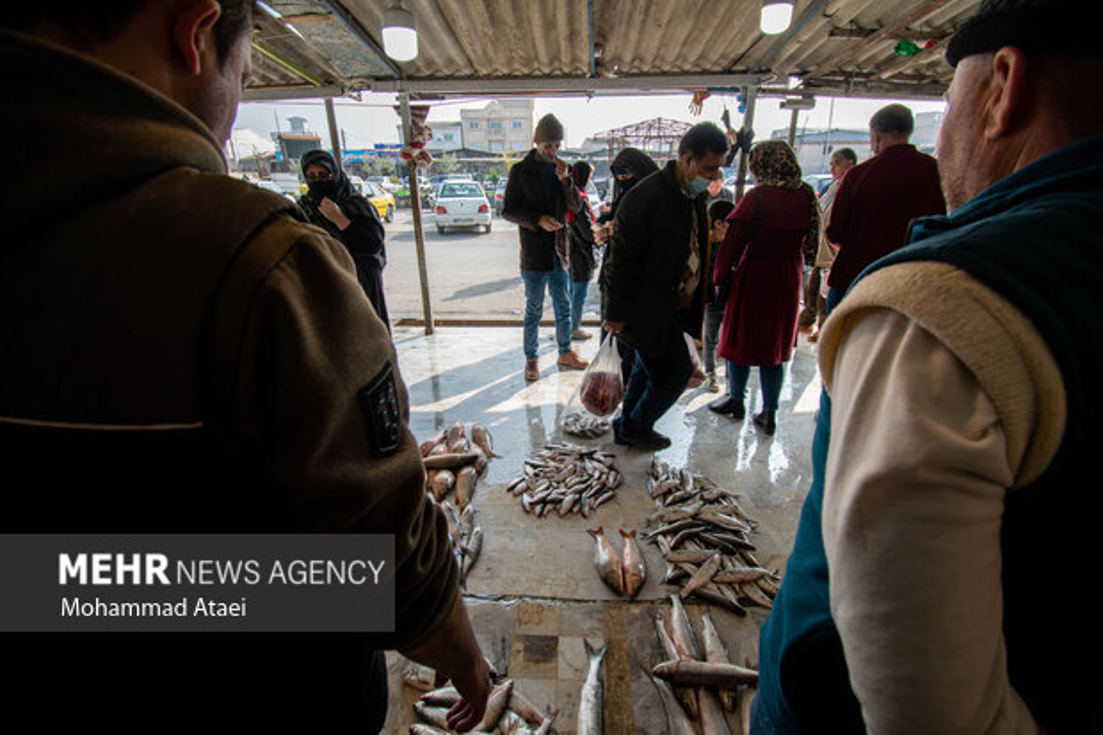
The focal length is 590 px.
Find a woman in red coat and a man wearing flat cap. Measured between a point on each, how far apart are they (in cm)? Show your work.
Woman in red coat: pixel (765, 276), depth: about 321.6 cm
Man wearing flat cap: pixel (545, 239), depth: about 413.4 cm
Gap across the image: about 128.5 cm
Depth gap = 413.4 - 321.6 = 91.8 cm
Straight-line distance = sqrt(gap across the image^2 + depth gap^2) = sqrt(128.5^2 + 91.8^2) = 157.9 cm
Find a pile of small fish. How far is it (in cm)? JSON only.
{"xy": [707, 541], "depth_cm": 258.0}
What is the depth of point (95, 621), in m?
1.06
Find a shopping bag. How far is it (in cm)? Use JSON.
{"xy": [603, 379], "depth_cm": 324.9}
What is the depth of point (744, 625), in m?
2.20
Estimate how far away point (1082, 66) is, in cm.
100.3
